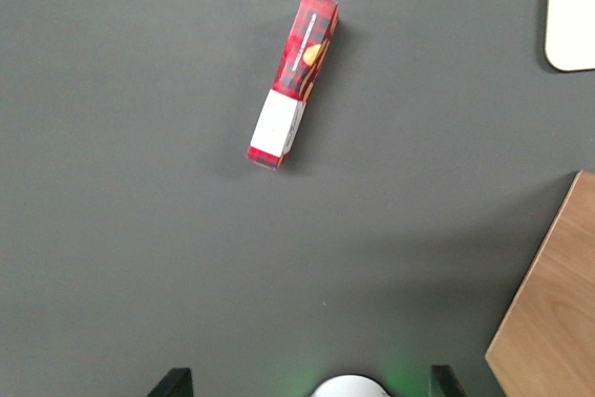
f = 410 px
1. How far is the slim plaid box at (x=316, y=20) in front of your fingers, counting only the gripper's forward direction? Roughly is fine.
36 cm
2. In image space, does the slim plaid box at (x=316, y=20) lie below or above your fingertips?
above
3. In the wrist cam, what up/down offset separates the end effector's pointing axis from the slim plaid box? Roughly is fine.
25 cm up
